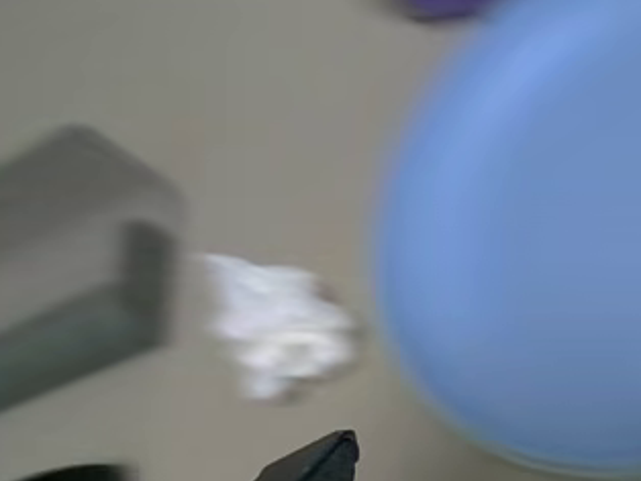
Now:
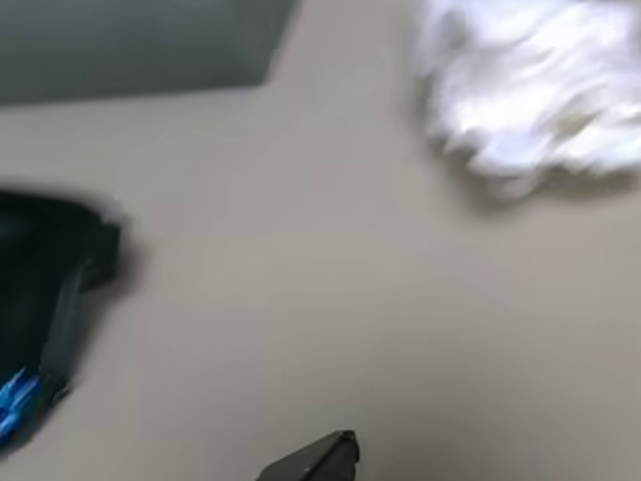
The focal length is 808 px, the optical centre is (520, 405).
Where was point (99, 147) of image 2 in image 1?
[85, 415]
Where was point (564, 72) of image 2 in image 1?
[284, 323]
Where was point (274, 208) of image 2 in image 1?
[180, 428]
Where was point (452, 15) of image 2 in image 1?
[223, 305]
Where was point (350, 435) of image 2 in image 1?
on the gripper
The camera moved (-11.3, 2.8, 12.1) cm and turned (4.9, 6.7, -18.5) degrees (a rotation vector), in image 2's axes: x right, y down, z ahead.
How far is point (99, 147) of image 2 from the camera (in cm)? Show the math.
Match in image 1: (85, 415)
Lens distortion: small
With the camera's turn undone = (85, 415) rotated by (-4.9, -6.7, 18.5) degrees = (-33, 322)
Disparity in y = 322 − 147 = 175 px
Pixels from centre = 322 − 405 = -83 px
Depth = (focal length × move down − pixels from centre × move ahead) / disparity = (808 × 2.8 − (-83) × 12.1) / 175 = (2262.4 − (-1004.3)) / 175 = 3266.7 / 175 = 18.7 cm
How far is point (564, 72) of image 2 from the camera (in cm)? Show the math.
Match in image 1: (284, 323)
Lens distortion: small
With the camera's turn undone = (284, 323) rotated by (-4.9, -6.7, 18.5) degrees = (211, 301)
Disparity in x = 211 − 564 = -353 px
Pixels from centre = 211 − 520 = -309 px
Depth = (focal length × move right − pixels from centre × move ahead) / disparity = (808 × (-11.3) − (-309) × 12.1) / (-353) = (-9130.4 − (-3738.9)) / (-353) = -5391.5 / (-353) = 15.3 cm
